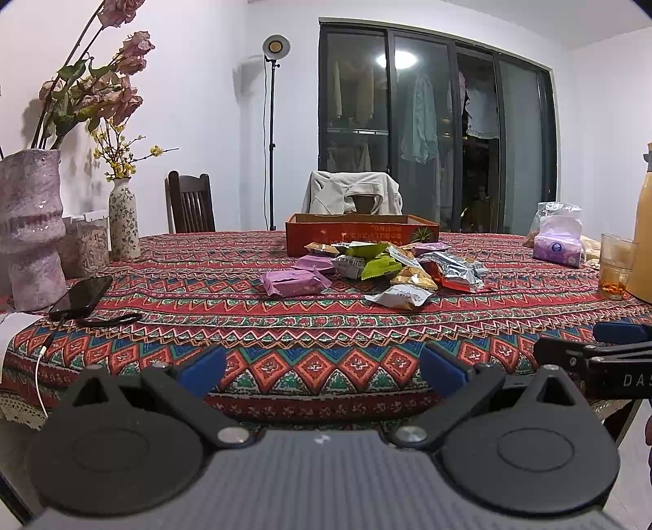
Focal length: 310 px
In terms of the image's left and right, which way does the dark phone go to reach the purple packet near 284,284?
Right.
What should the robot do to move the orange box near 304,228 to where the purple packet near 284,284 is? Give the distances along the camera's left/right, up/down and forward/back.
Left: 1.3 cm, down: 10.1 cm, back: 21.2 cm.
To be at the orange box near 304,228, must the dark phone go farther from the camera or closer to it?
Farther.
